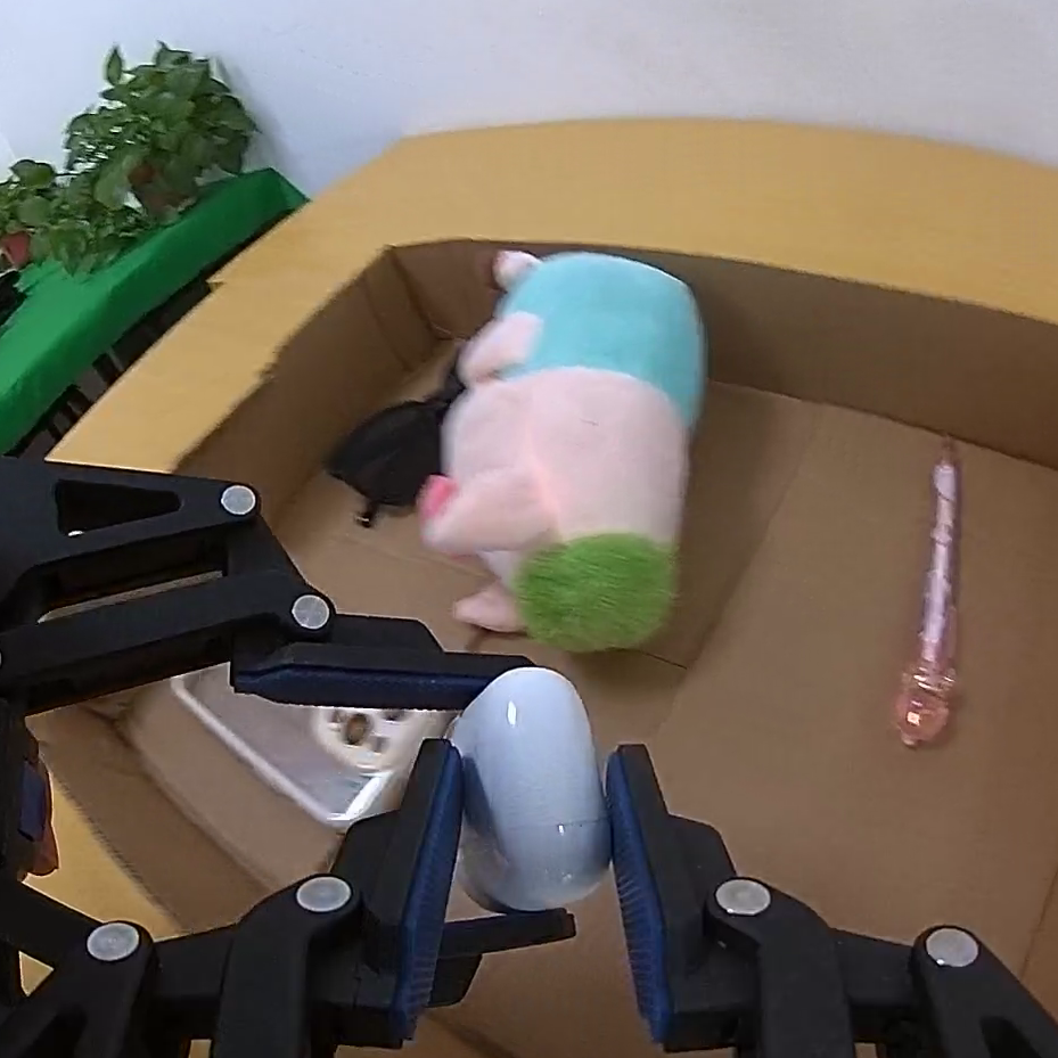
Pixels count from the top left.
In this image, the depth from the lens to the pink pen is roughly twenty-six centimetres.
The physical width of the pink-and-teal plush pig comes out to ten centimetres.
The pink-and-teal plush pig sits twenty-five centimetres from the camera.
